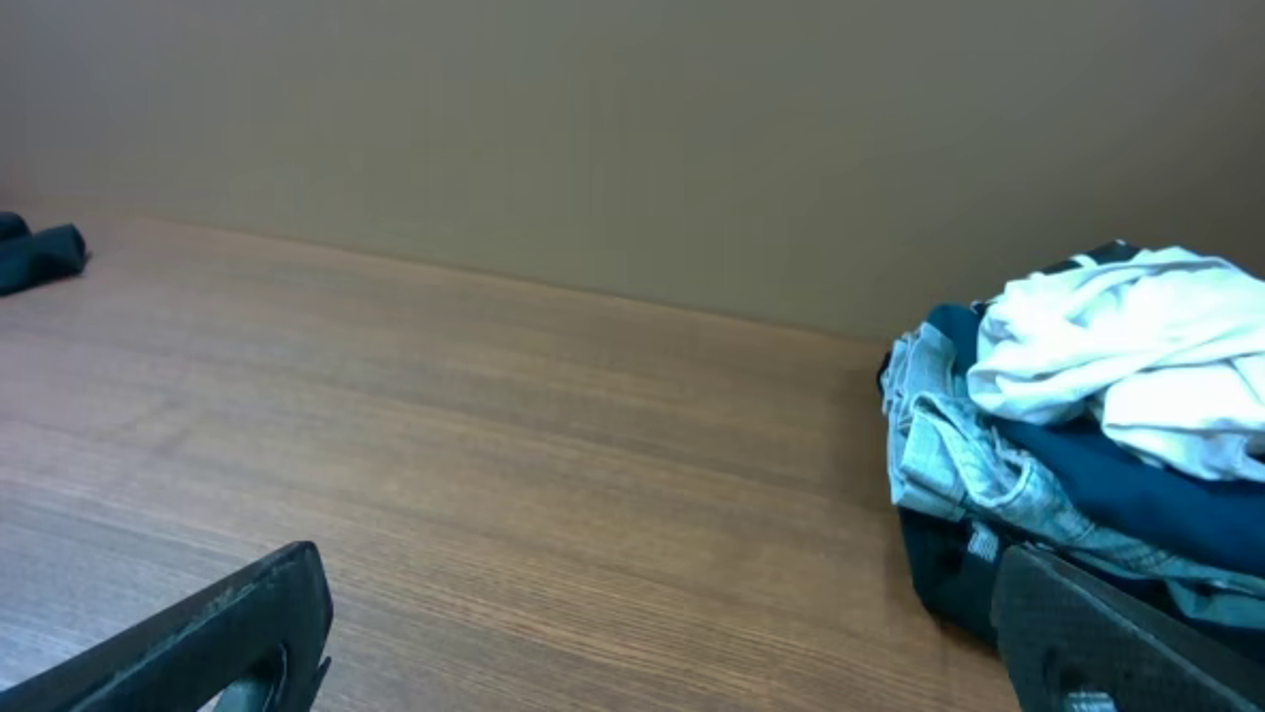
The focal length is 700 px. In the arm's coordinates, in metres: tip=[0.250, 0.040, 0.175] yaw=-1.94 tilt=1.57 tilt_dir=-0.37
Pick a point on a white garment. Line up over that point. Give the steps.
White garment: at (1219, 362)
Where the gripper would land: below the image
Gap right in the image ≈ 0.266 m
Gap up in the image ≈ 0.224 m
Image right, in the arm's axes = (cos(yaw), sin(yaw)) = (cos(-1.94), sin(-1.94)) = (-0.361, -0.933)
Image up, in the arm's axes = (-sin(yaw), cos(yaw)) = (0.933, -0.361)
Move = gap right · image right + gap up · image up = 0.266 · (-0.361, -0.933) + 0.224 · (0.933, -0.361) = (0.113, -0.329) m
Target = tip + move = (0.250, 0.040) + (0.113, -0.329) = (0.363, -0.289) m
Length of the move = √(0.113² + (-0.329)²) = 0.348 m
Lined up already (within 0.02 m)? 0.348 ≥ 0.02, so no
